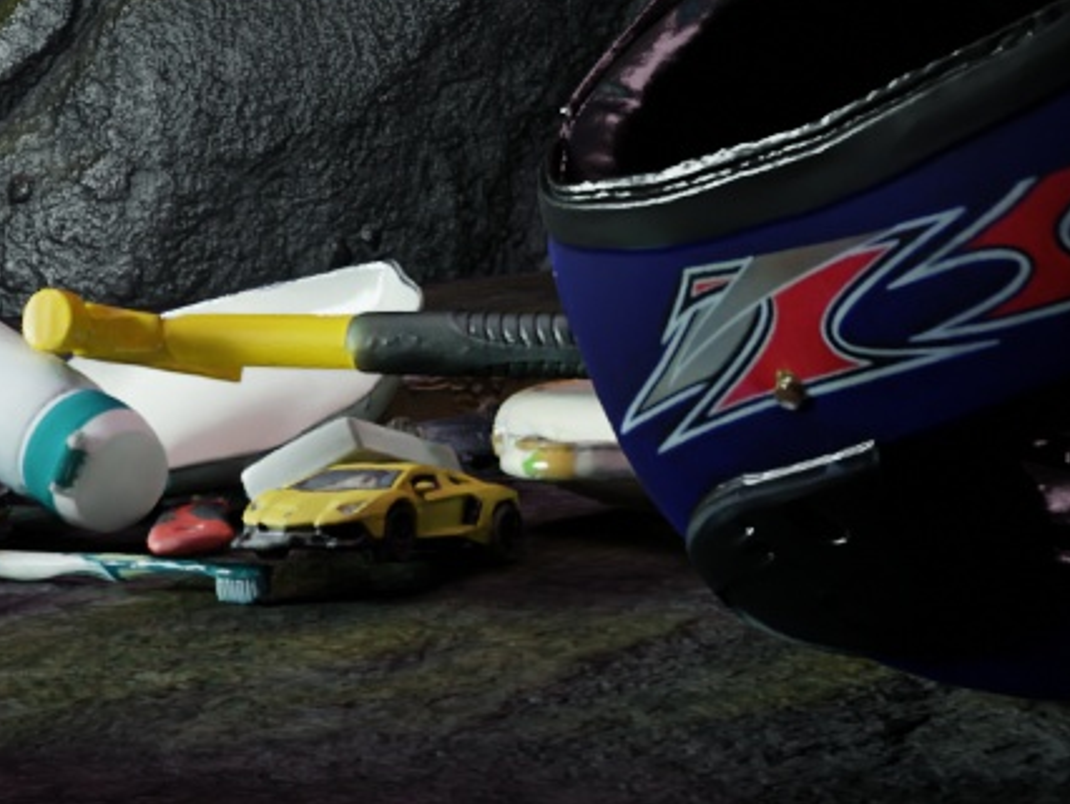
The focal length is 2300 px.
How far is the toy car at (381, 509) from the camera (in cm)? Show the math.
Edges: (244, 509), (520, 509)
Actual span ≈ 11.2 cm
Span in the image = 520 − 244 = 276 px
Depth = focal length × actual span ÷ span in the image = 2300 × 11.2 ÷ 276 = 93.3 cm
